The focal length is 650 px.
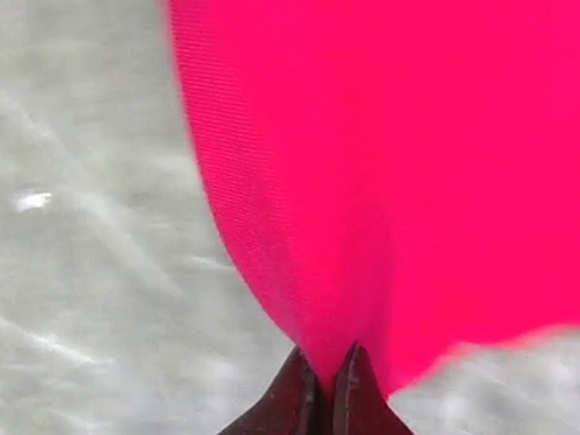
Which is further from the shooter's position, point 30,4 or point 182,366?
point 182,366

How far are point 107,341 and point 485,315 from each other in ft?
0.406

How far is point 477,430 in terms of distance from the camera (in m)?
0.210

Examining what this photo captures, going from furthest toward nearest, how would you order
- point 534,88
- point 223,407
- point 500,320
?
point 223,407, point 500,320, point 534,88

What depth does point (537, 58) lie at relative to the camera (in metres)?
0.175

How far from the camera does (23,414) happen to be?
0.752ft

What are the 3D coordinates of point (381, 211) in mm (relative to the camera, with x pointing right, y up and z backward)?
(28, 2, -195)

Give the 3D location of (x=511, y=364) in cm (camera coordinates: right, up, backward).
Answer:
(7.2, -4.8, -20.3)

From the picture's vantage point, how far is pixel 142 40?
0.636ft

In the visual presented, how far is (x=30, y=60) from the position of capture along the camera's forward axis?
20.0cm

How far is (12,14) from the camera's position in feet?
0.647

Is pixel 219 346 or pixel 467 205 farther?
pixel 219 346

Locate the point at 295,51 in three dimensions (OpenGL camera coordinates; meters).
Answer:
(0.002, 0.046, -0.188)

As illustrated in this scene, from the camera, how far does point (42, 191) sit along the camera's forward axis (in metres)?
0.209

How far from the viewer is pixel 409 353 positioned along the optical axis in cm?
20.2

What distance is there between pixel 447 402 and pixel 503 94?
101 millimetres

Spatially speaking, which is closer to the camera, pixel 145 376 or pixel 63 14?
pixel 63 14

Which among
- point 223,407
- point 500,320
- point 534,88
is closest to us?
point 534,88

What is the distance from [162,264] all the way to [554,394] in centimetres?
13.5

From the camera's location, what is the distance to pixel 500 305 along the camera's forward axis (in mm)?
196

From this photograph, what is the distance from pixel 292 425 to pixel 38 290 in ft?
0.483

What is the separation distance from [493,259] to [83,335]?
0.444ft

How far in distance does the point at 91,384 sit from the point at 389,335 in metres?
0.103
